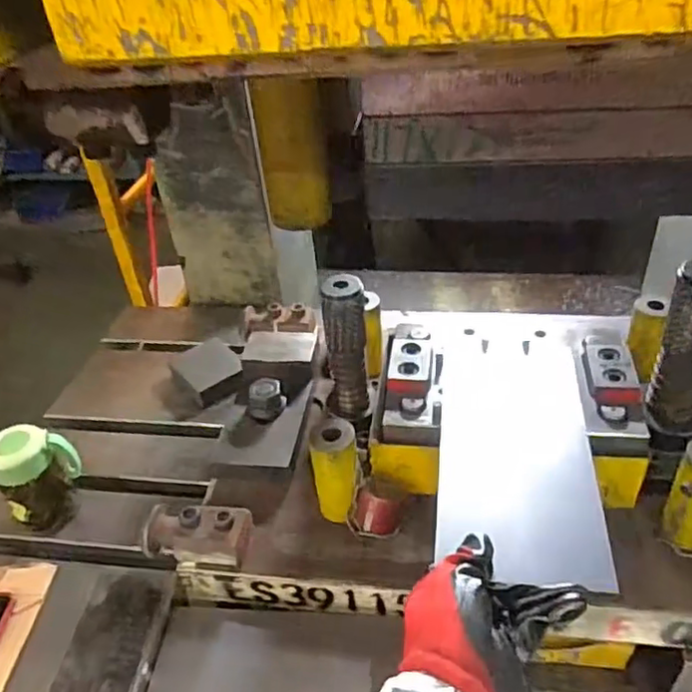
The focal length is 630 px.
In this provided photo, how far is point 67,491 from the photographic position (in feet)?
2.519

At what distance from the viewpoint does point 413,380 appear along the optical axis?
0.586m

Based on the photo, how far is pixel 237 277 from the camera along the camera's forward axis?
109.5cm

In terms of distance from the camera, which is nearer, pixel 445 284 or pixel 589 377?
pixel 589 377

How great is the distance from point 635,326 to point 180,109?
690 mm

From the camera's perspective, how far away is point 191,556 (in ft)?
1.833

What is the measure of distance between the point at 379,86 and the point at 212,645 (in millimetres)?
442

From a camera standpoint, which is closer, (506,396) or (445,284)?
(506,396)

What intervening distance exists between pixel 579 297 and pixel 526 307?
0.119 meters

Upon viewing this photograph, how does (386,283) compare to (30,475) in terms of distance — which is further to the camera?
(386,283)

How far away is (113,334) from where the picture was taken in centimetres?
109.7

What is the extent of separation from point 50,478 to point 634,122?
70.2cm

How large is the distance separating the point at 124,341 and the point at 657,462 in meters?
0.823

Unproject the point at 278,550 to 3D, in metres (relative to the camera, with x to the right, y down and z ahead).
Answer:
(-0.063, 0.193, 0.593)

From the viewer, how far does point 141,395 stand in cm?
96.7

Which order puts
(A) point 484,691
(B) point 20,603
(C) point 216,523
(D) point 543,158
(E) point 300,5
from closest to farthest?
(E) point 300,5 < (A) point 484,691 < (D) point 543,158 < (C) point 216,523 < (B) point 20,603

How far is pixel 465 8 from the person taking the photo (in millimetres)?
145

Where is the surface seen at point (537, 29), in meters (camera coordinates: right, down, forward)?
(0.044, -0.073, 0.146)

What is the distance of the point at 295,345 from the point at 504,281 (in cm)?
89.3

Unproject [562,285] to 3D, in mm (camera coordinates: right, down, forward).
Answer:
(497, -138, 1446)

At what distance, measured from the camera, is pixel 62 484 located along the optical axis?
75.8 cm

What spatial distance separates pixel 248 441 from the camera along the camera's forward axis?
0.641 meters

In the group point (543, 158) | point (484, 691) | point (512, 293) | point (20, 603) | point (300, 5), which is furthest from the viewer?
point (512, 293)
